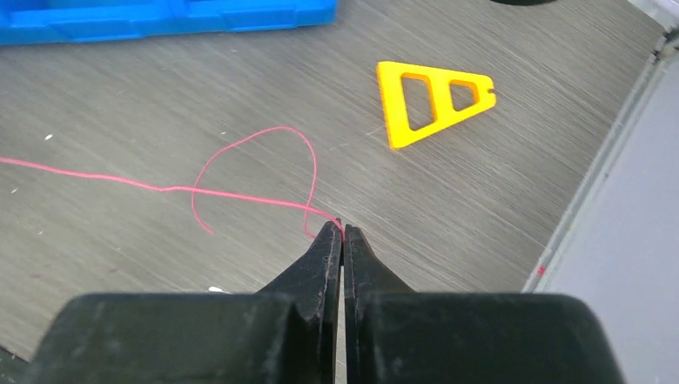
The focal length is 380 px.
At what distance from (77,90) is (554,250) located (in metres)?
0.55

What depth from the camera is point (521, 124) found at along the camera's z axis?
0.43 m

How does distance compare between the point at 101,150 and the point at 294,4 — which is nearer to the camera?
the point at 294,4

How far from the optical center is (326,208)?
408 millimetres

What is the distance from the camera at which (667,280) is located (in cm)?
31.9

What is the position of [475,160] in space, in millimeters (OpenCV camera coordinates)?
(156, -36, 426)

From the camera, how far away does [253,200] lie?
402mm

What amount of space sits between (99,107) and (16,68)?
0.297 ft

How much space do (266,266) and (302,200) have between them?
7.9 cm

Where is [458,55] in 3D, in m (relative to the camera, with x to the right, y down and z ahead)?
(0.138, -0.159, 0.432)

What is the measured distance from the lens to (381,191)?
414 mm

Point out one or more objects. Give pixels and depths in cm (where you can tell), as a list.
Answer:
- orange triangle (432,102): 41.9 cm
- red cable (110,178)

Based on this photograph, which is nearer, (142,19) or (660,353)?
(660,353)

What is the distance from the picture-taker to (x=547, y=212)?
429mm

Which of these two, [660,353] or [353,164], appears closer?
[660,353]

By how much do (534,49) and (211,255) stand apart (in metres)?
0.44

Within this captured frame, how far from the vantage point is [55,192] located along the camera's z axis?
0.39 meters

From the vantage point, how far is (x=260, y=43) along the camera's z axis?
41.3 cm
